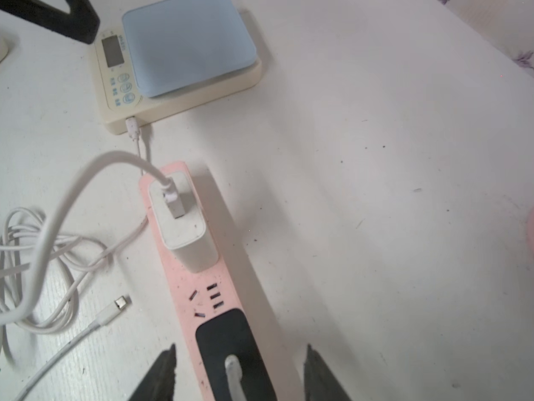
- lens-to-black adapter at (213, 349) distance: 144 mm
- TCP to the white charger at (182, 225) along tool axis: 79 mm
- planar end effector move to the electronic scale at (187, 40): 54 mm to the left and 98 mm up
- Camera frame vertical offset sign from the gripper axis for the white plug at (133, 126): up
